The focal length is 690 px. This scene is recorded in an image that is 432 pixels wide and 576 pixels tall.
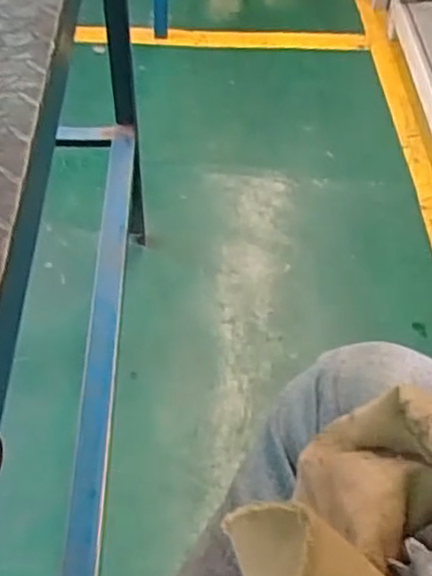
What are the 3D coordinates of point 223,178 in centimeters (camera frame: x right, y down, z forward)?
(1.6, -24.3, 157.0)

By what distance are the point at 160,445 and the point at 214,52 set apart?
126.0 centimetres

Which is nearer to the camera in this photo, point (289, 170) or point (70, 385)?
point (70, 385)

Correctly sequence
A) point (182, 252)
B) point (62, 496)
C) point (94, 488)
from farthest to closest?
point (182, 252) > point (62, 496) > point (94, 488)

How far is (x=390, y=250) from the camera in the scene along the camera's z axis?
4.645 ft

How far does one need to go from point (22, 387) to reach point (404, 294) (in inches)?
28.17

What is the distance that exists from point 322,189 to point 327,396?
3.635ft

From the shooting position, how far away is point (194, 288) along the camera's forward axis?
1.311m

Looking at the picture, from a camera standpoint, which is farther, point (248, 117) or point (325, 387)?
point (248, 117)

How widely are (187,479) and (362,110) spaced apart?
1.155m

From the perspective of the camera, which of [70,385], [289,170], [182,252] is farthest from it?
[289,170]

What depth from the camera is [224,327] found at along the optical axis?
4.066ft

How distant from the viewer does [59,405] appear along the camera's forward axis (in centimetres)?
107.4

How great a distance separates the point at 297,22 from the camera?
8.069ft

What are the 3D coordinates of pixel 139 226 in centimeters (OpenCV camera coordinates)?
(-15.2, -12.1, 138.7)

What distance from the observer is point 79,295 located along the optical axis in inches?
50.51

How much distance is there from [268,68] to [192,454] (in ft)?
4.063

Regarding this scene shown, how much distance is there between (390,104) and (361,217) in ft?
1.623

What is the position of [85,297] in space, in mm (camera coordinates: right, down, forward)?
(-241, 19, 1278)

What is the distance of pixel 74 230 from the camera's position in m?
1.402

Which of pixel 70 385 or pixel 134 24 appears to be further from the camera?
pixel 134 24

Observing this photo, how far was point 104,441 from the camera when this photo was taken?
2.585 ft

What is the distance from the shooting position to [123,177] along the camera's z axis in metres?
1.127
